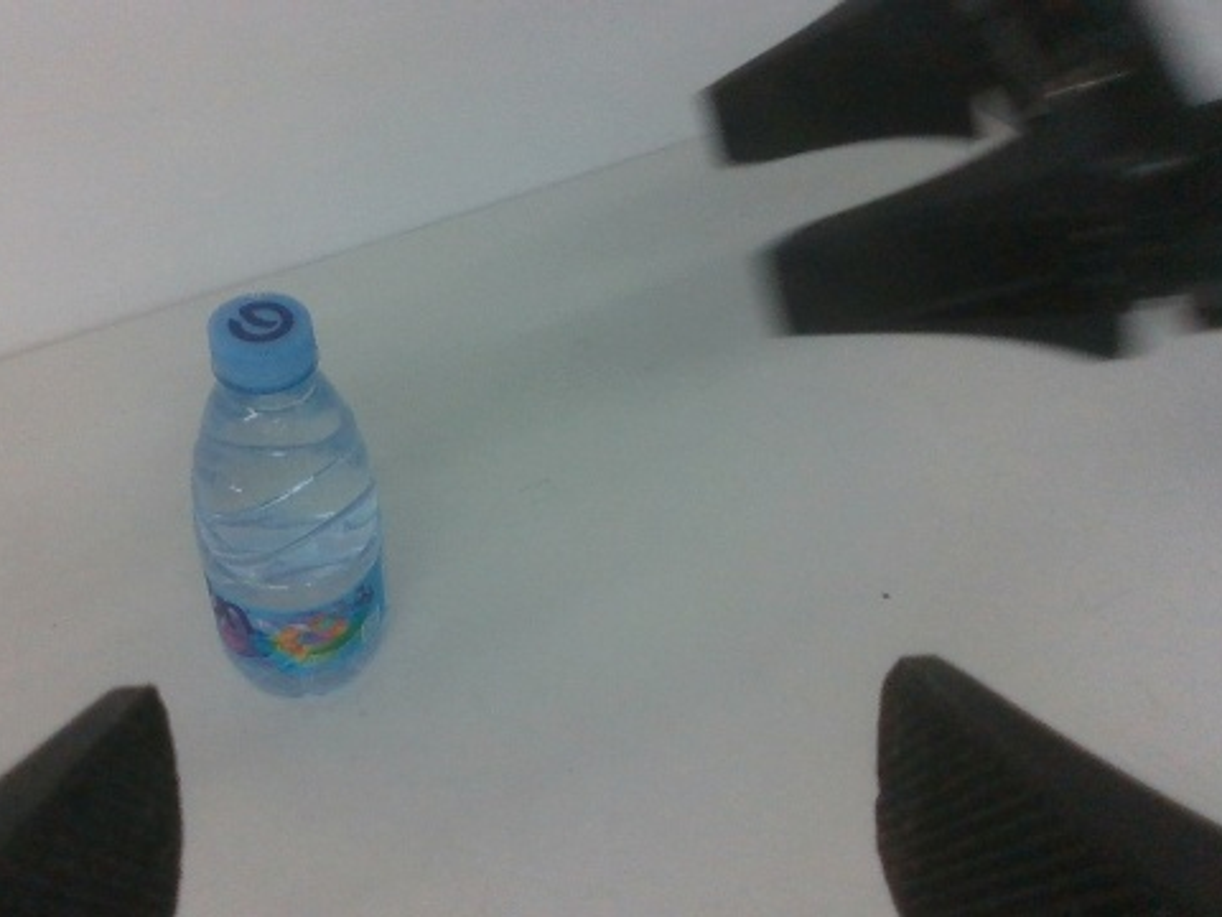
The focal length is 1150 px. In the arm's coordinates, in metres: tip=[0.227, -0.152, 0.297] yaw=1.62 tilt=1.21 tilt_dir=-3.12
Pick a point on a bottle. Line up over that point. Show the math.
Bottle: at (291, 500)
Where the gripper would land: below the image
Gap right in the image ≈ -0.063 m
Gap up in the image ≈ 0.205 m
Image right, in the arm's axes = (cos(yaw), sin(yaw)) = (cos(1.62), sin(1.62)) = (-0.049, 0.999)
Image up, in the arm's axes = (-sin(yaw), cos(yaw)) = (-0.999, -0.049)
Move = gap right × image right + gap up × image up = -0.063 × (-0.049, 0.999) + 0.205 × (-0.999, -0.049) = (-0.202, -0.073) m
Target = tip + move = (0.227, -0.152) + (-0.202, -0.073) = (0.025, -0.225) m
Distance to move = √((-0.202)² + (-0.073)²) = 0.215 m
Lined up to begin with (within 0.02 m)? 0.215 ≥ 0.02, so no
